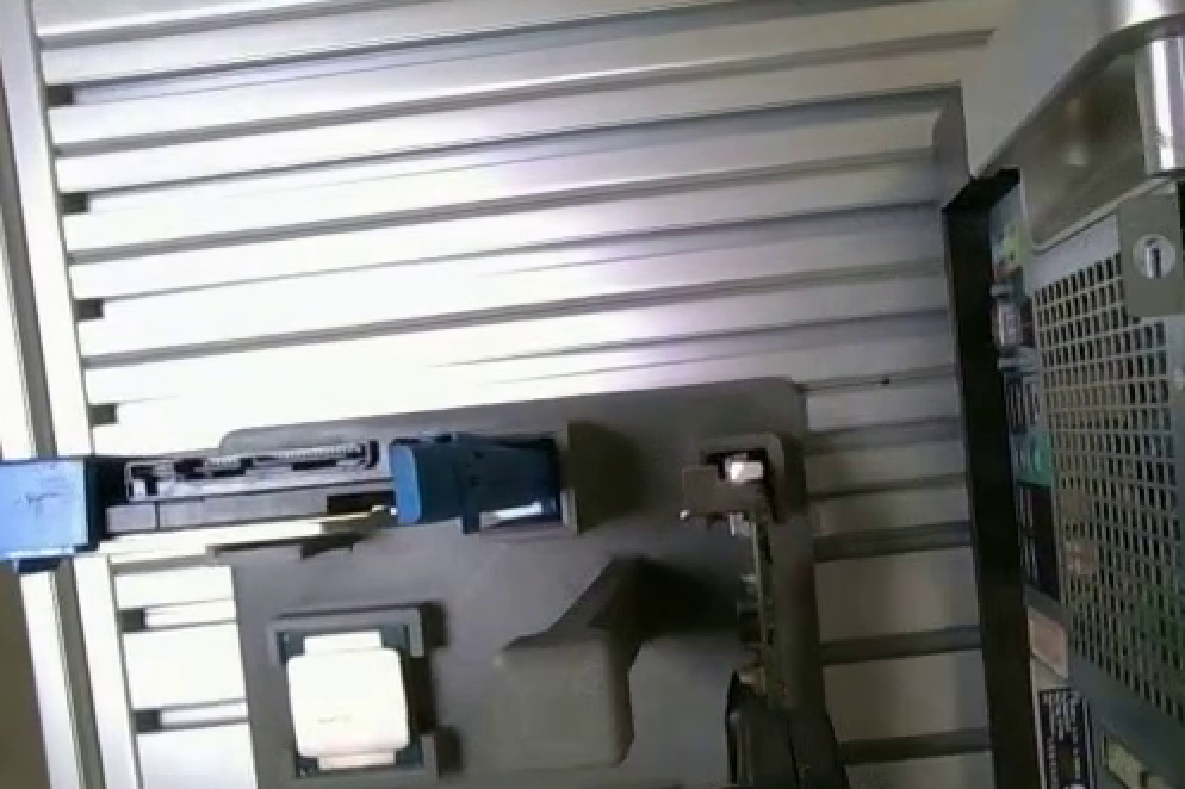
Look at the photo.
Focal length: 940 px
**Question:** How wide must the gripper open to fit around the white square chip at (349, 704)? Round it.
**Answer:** It measures about 4 cm.

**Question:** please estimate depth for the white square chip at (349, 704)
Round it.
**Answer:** It's about 33 cm away.

